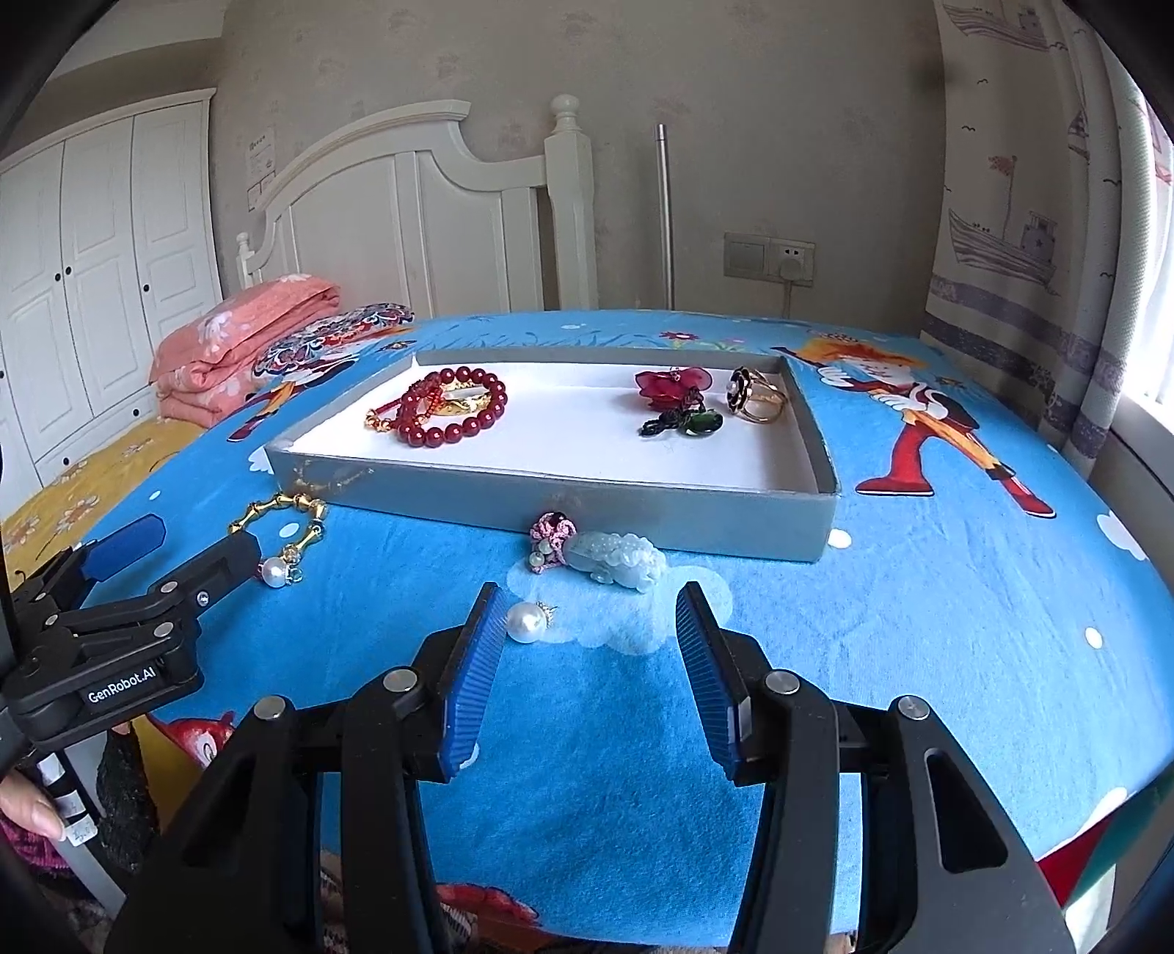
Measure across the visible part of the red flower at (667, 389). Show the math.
Real size: about 4.2 cm
Edge pixels: (640, 392), (709, 387)
Apparent size = sqrt((709 - 640)^2 + (392 - 387)^2) = 69 px
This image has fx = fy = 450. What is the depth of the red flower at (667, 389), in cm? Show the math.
Depth = focal length * real size / apparent size = 450 * 4.2 / 69 = 27.4 cm
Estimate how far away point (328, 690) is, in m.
0.123
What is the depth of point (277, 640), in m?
0.139
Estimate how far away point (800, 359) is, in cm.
37.3
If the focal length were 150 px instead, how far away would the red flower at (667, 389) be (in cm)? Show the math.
Depth = focal length * real size / apparent size = 150 * 4.2 / 69 = 9.1 cm
